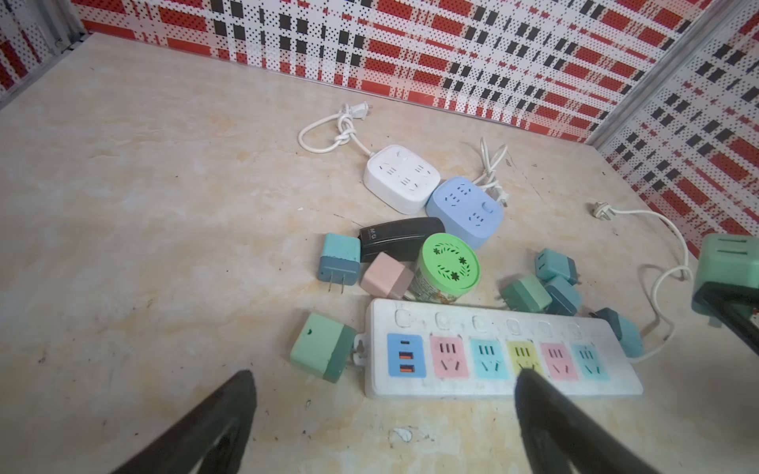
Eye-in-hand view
Input: In the camera frame (x right, y down, z forward), what are the coordinates of the white power strip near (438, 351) if the origin is placed at the point where the gripper's fingertips meet? Use mm.
Output: (50, 50, 152)
